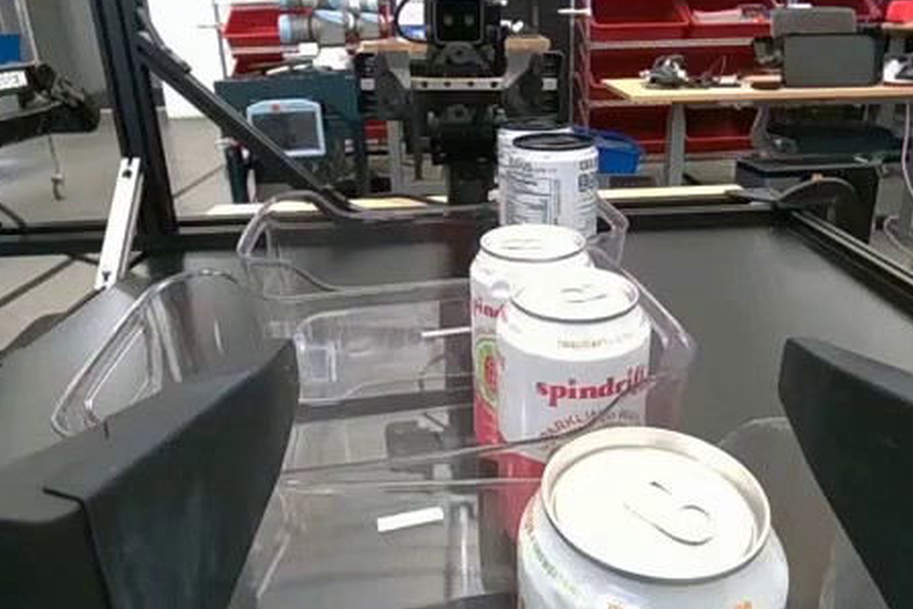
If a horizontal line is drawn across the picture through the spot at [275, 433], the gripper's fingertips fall above it.
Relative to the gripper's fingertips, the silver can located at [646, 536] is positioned 2.9 centimetres right, 6.3 centimetres down and 2.6 centimetres forward.
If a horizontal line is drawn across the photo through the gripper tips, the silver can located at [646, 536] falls below it.
